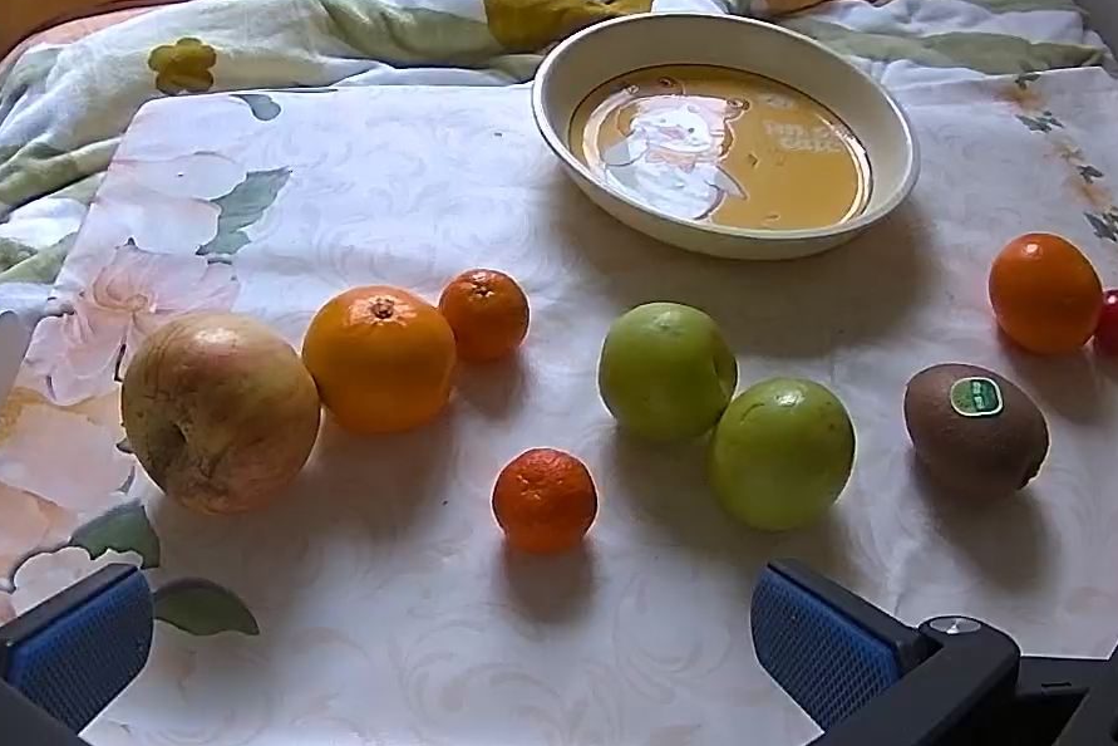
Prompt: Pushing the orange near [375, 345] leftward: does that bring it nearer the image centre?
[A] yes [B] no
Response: B

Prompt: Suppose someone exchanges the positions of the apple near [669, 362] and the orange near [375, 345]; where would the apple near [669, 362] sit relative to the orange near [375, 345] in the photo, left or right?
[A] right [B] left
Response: B

